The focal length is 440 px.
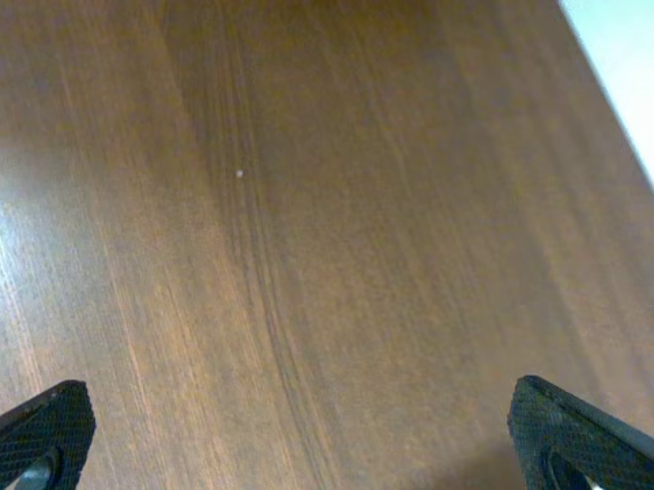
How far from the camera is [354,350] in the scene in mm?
375

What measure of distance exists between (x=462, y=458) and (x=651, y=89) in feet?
1.27

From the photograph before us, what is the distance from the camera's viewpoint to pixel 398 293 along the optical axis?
39.2 cm

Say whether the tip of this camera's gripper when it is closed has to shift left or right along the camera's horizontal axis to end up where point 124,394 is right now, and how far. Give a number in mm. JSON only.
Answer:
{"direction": "left", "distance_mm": 154}

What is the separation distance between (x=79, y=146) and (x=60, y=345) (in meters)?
0.17

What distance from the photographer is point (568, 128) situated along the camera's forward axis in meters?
0.46

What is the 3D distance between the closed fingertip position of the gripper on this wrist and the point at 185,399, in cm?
28.6

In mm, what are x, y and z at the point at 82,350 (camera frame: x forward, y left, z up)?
(341, 195, -84)

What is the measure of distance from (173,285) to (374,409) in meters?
0.20

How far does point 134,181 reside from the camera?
1.241 feet

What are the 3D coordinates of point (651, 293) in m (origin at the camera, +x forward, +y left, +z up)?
(0.431, -0.308, -0.046)

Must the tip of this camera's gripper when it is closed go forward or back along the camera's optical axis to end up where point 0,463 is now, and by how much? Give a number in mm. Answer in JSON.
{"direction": "back", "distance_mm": 30}

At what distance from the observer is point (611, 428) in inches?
2.80

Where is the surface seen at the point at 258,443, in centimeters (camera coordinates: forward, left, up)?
(34.7, 5.5, -15.7)

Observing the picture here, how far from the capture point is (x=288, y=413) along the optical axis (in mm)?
355

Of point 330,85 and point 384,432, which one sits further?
point 330,85

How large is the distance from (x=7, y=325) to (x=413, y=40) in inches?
17.92

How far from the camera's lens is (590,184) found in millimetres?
449

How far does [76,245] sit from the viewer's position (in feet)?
1.18

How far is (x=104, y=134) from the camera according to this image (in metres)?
0.38

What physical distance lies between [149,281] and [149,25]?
24.9cm

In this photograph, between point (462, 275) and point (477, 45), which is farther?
point (477, 45)

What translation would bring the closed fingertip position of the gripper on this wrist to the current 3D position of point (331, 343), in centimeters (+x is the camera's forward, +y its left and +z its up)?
(27.8, -0.9, -4.9)

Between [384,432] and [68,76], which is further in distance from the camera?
[68,76]

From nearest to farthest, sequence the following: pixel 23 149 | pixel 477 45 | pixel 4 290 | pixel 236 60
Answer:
pixel 4 290 → pixel 23 149 → pixel 236 60 → pixel 477 45

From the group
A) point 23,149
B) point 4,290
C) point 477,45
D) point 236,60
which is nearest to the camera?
point 4,290

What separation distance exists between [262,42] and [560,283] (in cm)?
36.5
